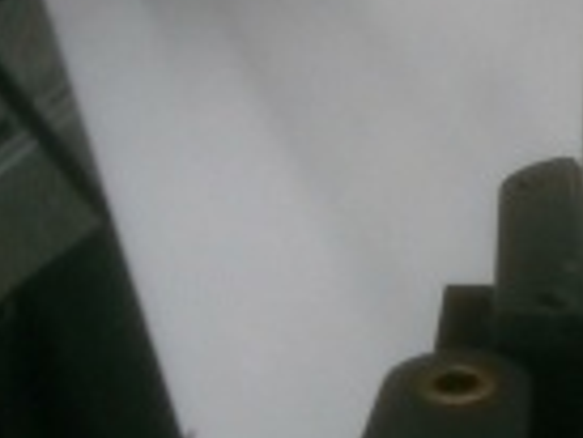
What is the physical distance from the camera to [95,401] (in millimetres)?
383

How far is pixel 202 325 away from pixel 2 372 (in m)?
0.170

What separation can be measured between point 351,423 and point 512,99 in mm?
96

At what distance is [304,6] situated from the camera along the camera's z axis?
1.028 feet

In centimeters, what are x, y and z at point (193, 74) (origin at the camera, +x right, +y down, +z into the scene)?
(-3.1, -4.9, 32.7)

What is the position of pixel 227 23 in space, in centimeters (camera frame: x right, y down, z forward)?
(-2.0, -6.8, 33.0)

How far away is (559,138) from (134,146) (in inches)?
5.90

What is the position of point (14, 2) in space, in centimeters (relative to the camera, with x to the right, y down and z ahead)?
(-45.0, -37.2, 171.5)

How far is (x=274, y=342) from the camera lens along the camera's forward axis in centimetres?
25.8

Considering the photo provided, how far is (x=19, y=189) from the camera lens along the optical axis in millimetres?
1490

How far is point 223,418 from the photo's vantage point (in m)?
0.255

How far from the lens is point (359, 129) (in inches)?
10.84

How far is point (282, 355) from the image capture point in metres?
0.254

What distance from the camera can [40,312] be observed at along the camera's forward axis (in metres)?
0.433

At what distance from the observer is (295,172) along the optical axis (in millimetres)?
282
